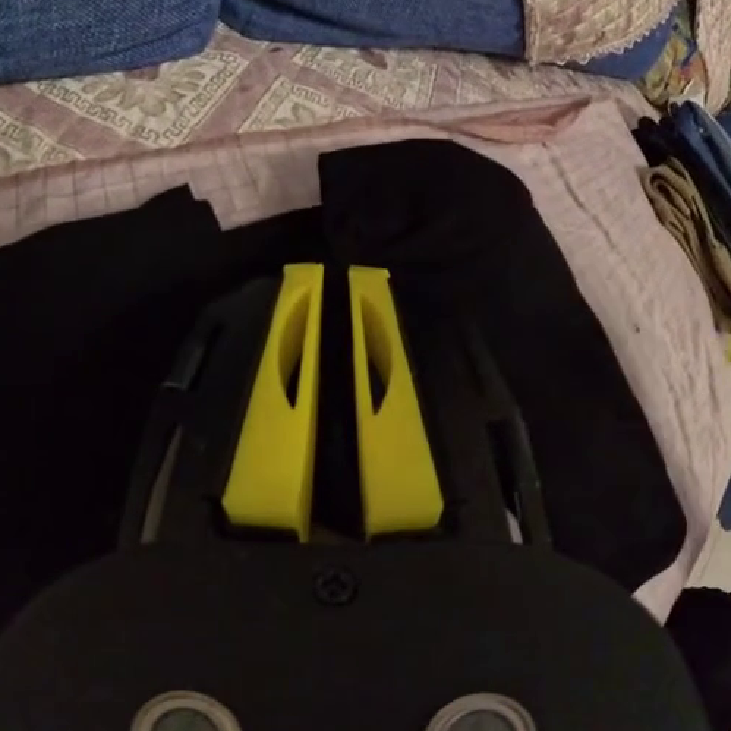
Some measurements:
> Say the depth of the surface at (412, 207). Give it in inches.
It's about 13.1in away.
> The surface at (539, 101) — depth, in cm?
Its depth is about 63.2cm.
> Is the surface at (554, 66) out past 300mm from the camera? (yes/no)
yes
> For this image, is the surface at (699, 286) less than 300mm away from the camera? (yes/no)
no
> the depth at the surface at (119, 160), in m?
The depth is 0.289m.
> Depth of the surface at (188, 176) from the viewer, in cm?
Roughly 31.2cm.
